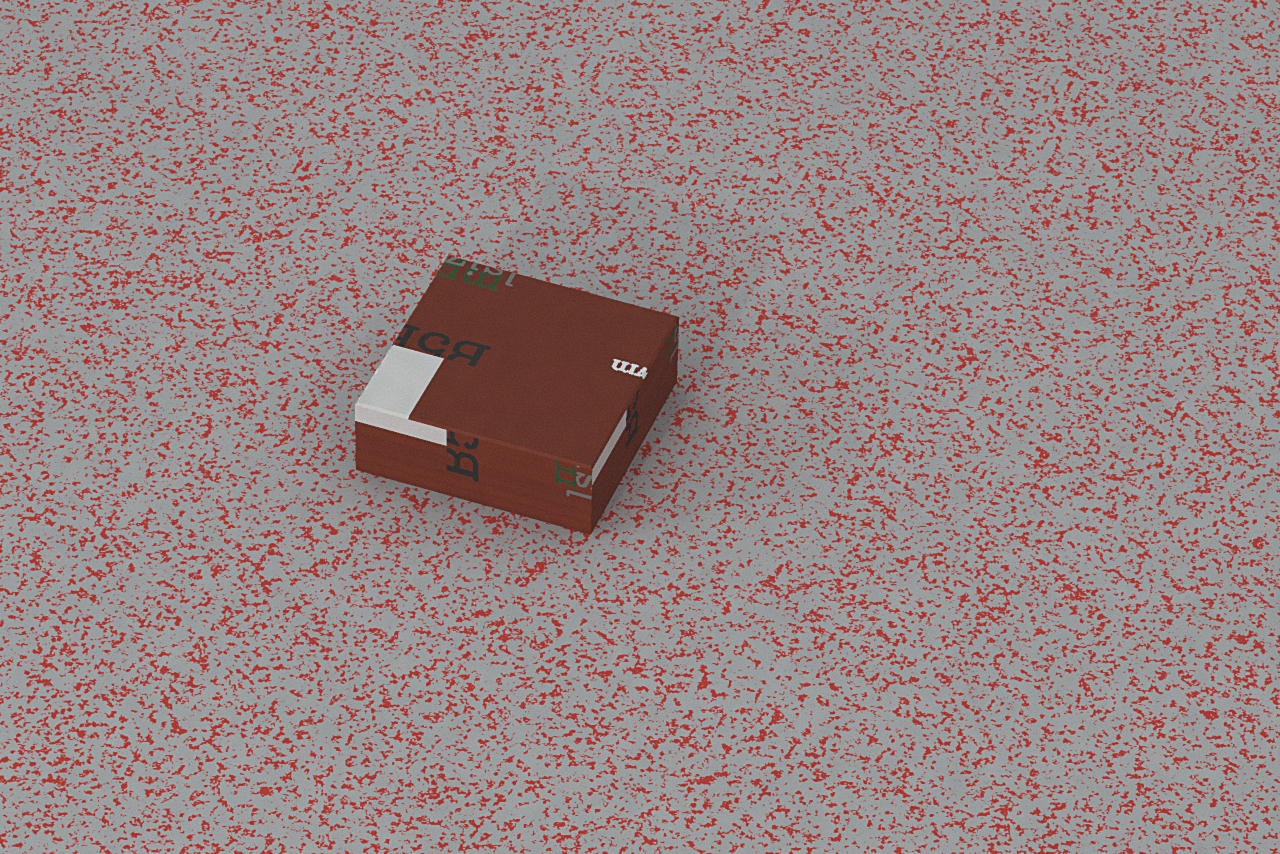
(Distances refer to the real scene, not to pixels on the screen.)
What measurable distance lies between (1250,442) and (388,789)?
1.012 ft

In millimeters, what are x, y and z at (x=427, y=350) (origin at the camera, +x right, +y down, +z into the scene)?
(-66, -24, 1743)

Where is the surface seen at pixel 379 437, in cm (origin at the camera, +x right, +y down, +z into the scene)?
(-8.0, 0.3, 173.0)

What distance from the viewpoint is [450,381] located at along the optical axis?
1.733 m

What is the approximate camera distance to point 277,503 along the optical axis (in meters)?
1.733

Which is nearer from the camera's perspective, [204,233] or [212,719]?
[212,719]

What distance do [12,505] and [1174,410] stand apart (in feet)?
1.201

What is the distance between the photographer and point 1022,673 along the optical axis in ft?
5.528

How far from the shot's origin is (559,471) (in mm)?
1712

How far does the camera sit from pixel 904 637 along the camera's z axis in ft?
5.562

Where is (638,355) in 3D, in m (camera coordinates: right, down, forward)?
(0.000, -0.022, 1.744)

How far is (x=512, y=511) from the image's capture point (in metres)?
1.730

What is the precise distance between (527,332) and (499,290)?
0.071 ft

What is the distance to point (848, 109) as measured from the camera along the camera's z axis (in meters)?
1.881

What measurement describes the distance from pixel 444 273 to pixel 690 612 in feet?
0.483

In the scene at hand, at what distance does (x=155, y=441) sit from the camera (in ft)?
5.749

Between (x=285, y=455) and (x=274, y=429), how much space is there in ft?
0.041

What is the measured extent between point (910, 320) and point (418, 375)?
17.1cm

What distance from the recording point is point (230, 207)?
1.837 metres
